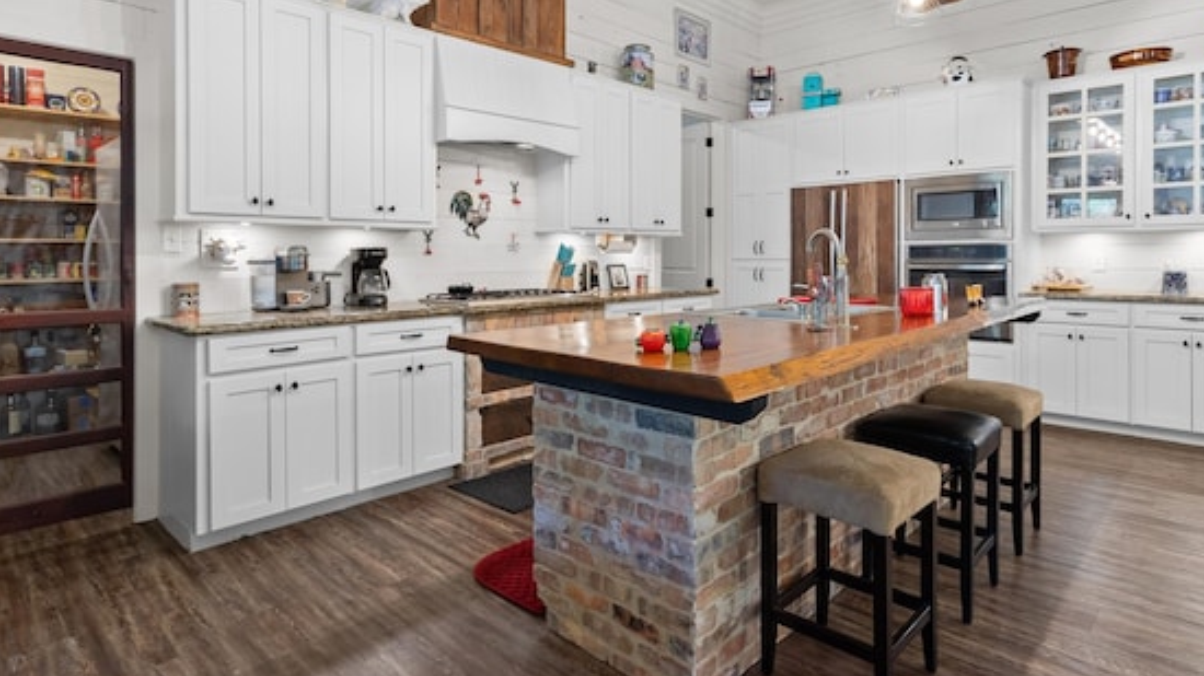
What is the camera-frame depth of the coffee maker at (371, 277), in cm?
395.0
